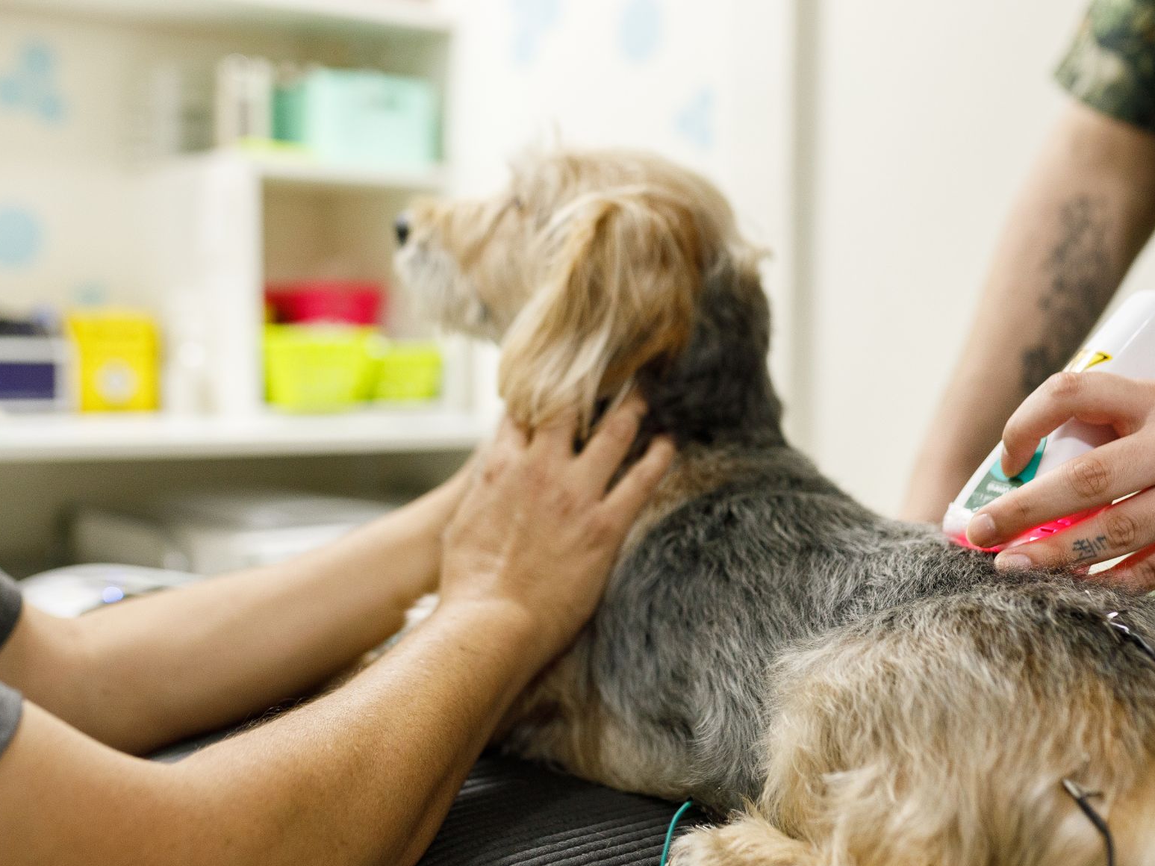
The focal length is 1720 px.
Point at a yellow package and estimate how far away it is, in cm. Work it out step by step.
Location: (116, 358)
Edge pixels: (101, 308), (128, 410)
Size in the image = √((128 − 101)² + (410 − 308)²) = 106 px
Real size ≈ 14.6 cm
Distance from the camera = focal length × real size ÷ size in the image = 1720 × 14.6 ÷ 106 = 236.9 cm
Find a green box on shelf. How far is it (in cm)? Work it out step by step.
Location: (360, 118)
Edge pixels: (273, 105), (437, 129)
Size in the image = √((437 − 273)² + (129 − 105)²) = 166 px
Real size ≈ 23.6 cm
Distance from the camera = focal length × real size ÷ size in the image = 1720 × 23.6 ÷ 166 = 244.5 cm
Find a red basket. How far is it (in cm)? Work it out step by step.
Location: (326, 302)
Edge pixels: (263, 297), (382, 304)
Size in the image = √((382 − 263)² + (304 − 297)²) = 119 px
Real size ≈ 17.7 cm
Distance from the camera = focal length × real size ÷ size in the image = 1720 × 17.7 ÷ 119 = 255.8 cm
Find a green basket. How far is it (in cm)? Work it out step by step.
Location: (315, 367)
Edge pixels: (263, 364), (371, 369)
Size in the image = √((371 − 263)² + (369 − 364)²) = 108 px
Real size ≈ 15.0 cm
Distance from the camera = focal length × real size ÷ size in the image = 1720 × 15.0 ÷ 108 = 238.9 cm
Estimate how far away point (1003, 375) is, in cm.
160.6
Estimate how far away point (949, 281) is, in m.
1.969
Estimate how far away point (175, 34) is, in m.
2.542
